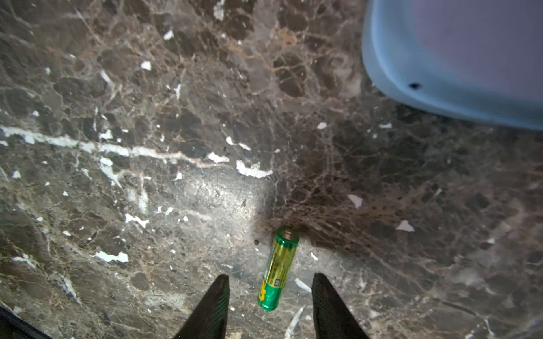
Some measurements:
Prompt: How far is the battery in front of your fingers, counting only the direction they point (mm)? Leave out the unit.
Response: 12

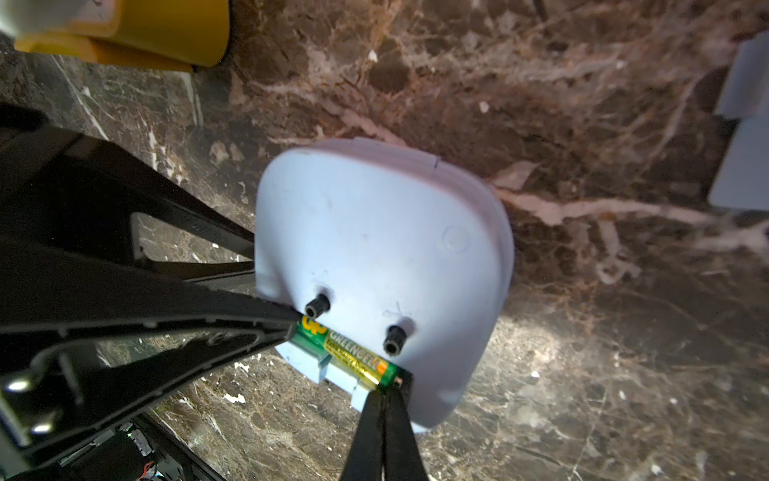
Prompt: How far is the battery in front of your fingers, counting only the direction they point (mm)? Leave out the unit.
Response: 8

